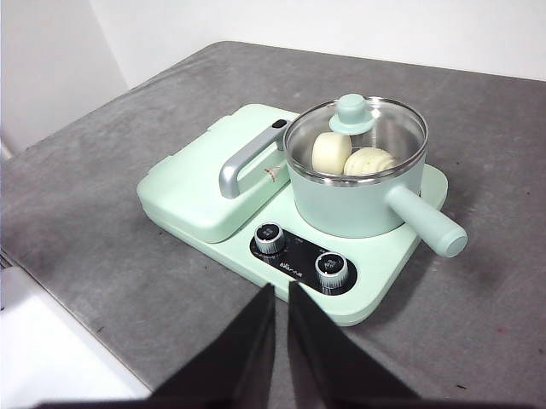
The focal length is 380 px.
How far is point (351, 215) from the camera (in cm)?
41.0
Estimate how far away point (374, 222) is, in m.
0.42
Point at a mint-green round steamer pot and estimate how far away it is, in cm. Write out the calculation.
Location: (363, 206)
Endpoints: (299, 212), (423, 166)
Size in the image = √((423 − 299)² + (212 − 166)²) = 132 px
True size ≈ 14.9 cm
Depth = focal length × true size ÷ size in the image = 380 × 14.9 ÷ 132 = 42.9 cm
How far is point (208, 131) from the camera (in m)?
0.61
